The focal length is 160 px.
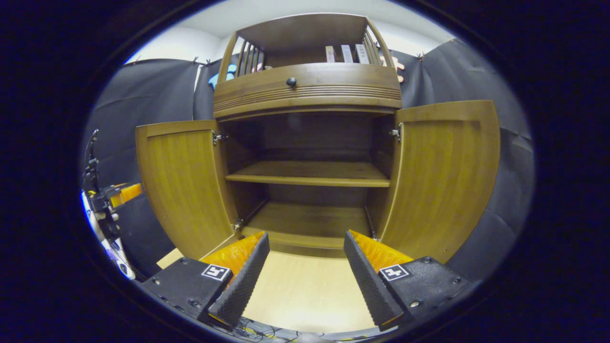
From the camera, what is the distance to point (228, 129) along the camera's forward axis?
485 millimetres

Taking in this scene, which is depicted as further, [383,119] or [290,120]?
[290,120]

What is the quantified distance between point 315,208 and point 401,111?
0.663 metres

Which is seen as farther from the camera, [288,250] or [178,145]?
[288,250]

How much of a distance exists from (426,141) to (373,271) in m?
0.270

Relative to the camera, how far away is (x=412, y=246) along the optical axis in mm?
237

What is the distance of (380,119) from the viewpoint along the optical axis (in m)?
0.481

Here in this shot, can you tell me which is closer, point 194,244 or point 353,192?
point 194,244

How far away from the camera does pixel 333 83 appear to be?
0.319 meters

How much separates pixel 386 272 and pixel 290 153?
0.732m

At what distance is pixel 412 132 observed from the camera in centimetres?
25.5

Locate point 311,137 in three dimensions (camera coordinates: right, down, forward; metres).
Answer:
(0.029, -0.209, 0.720)

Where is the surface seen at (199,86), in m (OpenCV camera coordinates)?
(-0.847, -0.798, 0.784)

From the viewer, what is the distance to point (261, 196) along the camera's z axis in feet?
2.680

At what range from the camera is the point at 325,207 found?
31.88 inches

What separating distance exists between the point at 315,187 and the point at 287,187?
0.515 feet

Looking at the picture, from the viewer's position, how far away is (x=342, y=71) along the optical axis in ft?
0.997
